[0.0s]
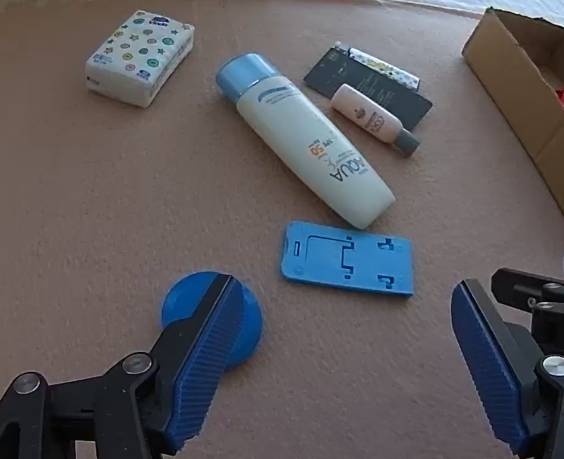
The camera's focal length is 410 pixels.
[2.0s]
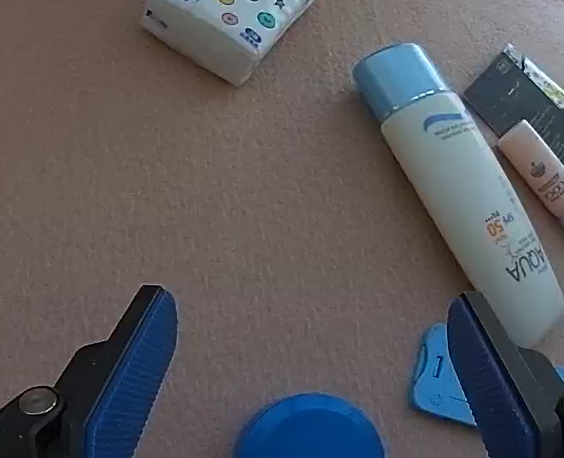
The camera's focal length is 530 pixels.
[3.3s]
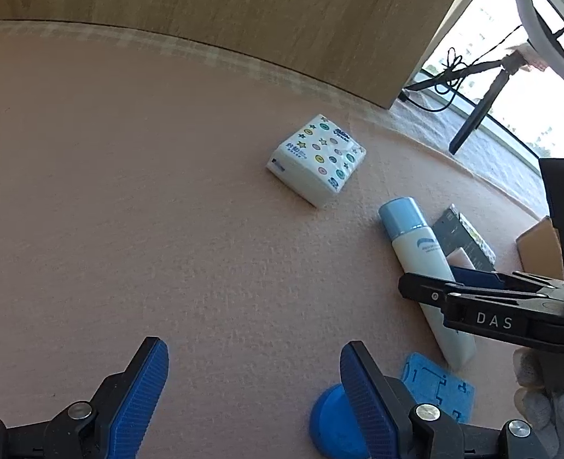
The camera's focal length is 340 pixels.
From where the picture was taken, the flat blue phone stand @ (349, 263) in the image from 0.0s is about 0.229 meters away.
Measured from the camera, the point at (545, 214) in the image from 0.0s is 0.288 meters away.
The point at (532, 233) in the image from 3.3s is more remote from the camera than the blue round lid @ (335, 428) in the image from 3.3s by 0.200 meters.
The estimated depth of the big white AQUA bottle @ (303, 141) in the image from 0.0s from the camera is 0.240 meters.
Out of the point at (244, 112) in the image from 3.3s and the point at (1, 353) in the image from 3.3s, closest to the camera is the point at (1, 353) in the image from 3.3s.
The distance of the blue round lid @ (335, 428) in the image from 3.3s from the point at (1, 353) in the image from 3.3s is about 0.183 meters.
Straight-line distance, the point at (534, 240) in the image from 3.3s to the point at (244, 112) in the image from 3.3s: 0.388 meters.
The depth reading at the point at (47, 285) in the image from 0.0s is 0.193 meters.
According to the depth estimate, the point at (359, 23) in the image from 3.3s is 0.322 meters from the camera.
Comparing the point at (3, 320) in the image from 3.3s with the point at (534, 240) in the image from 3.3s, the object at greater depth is the point at (534, 240) in the image from 3.3s.
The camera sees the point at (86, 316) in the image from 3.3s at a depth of 0.151 meters.
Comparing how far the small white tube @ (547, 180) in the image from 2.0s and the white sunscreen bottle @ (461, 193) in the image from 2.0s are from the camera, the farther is the small white tube.
